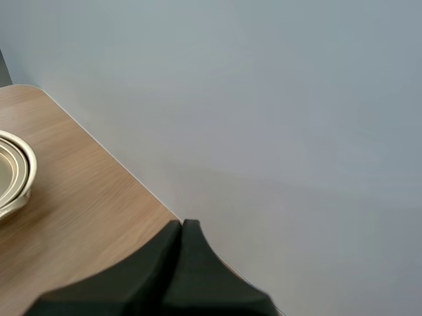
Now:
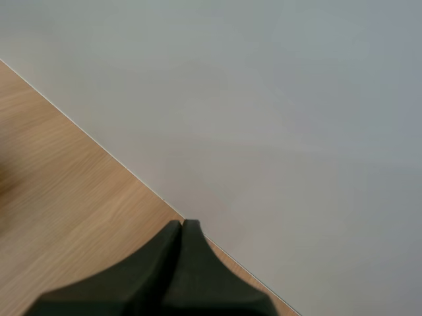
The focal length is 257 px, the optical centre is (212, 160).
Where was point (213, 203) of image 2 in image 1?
[235, 231]
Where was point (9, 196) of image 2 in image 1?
[48, 219]
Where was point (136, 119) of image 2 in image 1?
[163, 150]
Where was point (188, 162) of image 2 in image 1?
[211, 191]
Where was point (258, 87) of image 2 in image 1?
[278, 129]
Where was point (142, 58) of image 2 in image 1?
[172, 99]
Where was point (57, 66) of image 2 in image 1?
[94, 100]
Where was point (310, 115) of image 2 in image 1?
[328, 156]
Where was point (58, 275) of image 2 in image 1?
hidden
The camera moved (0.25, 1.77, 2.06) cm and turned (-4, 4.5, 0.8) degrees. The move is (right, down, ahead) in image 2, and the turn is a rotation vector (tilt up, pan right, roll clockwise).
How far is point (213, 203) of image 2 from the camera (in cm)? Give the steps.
Same point in image 1: (235, 231)
Lens distortion: small
Corrected for the turn = (235, 231) rotated by (4, -4.5, -0.8) degrees = (215, 212)
Disparity in y = 212 - 203 = 9 px, too small to triangulate
Depth ≈ 38.1 cm
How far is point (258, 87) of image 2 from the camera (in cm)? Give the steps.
Same point in image 1: (278, 129)
Lens distortion: small
Corrected for the turn = (278, 129) rotated by (4, -4.5, -0.8) degrees = (257, 111)
Disparity in y = 111 - 87 = 24 px
Pixels from centre = 111 - 160 = -49 px
Depth = (focal length * move down - pixels from centre * move ahead) / disparity = (257 * 1.77 - (-49) * 2.06) / 24 = (454.89 - (-100.94)) / 24 = 555.83 / 24 = 23.2 cm
